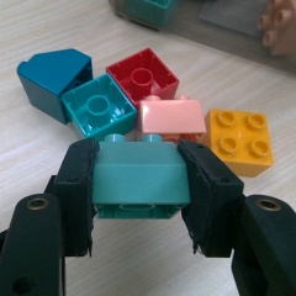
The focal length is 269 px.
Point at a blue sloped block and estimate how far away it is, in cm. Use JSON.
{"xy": [52, 83], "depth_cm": 14.4}
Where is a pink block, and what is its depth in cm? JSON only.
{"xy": [172, 117], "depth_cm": 13.4}
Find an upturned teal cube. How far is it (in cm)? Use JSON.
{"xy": [99, 111], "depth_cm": 15.7}
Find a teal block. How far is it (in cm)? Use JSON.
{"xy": [138, 179], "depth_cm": 8.4}
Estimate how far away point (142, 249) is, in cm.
13.7
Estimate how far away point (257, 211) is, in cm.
6.4
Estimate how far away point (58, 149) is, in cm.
16.2
